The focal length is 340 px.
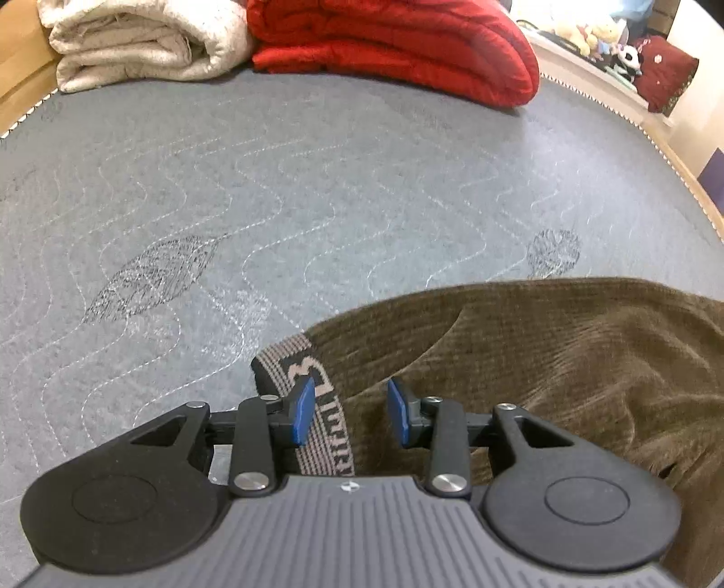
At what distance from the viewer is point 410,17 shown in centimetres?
41.3

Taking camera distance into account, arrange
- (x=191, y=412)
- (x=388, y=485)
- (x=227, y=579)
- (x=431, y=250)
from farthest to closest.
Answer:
1. (x=431, y=250)
2. (x=191, y=412)
3. (x=388, y=485)
4. (x=227, y=579)

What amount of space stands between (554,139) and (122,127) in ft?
2.583

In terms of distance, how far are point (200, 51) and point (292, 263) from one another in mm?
541

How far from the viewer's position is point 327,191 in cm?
33.9

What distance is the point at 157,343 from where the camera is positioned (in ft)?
0.752

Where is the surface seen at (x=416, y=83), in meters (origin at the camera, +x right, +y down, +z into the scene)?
(0.121, -0.426, 0.541)

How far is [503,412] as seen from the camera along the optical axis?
92 millimetres

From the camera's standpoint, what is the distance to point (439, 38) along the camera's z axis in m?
0.446

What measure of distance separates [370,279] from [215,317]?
0.430ft

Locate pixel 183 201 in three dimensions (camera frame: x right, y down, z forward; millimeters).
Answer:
(-179, -108, 312)

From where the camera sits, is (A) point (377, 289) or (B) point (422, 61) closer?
(A) point (377, 289)

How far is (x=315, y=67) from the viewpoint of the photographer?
0.518 metres

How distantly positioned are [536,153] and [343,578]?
0.609 m

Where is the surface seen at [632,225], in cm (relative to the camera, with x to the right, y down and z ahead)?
(47.5, -13.4, 41.4)

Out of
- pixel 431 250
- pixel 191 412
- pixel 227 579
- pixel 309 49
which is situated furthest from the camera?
pixel 309 49

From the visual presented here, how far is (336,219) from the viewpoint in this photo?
1.042 feet

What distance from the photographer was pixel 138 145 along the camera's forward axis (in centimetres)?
36.6

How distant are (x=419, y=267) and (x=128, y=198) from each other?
328 millimetres

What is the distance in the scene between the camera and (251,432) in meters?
0.082

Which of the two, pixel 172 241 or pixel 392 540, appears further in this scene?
pixel 172 241

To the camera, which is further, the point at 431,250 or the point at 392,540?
the point at 431,250

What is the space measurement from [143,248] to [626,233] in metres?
0.649
